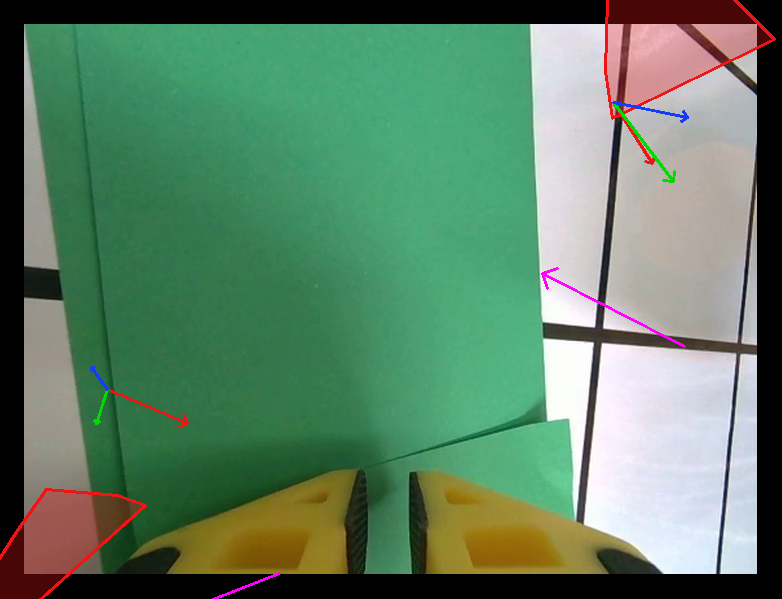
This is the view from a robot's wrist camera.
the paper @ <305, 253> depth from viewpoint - 9 cm
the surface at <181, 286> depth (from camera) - 8 cm
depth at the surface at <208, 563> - 6 cm
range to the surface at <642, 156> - 15 cm
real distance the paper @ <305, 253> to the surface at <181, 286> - 2 cm
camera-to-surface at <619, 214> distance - 15 cm
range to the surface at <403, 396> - 10 cm
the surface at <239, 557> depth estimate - 7 cm
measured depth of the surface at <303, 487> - 8 cm
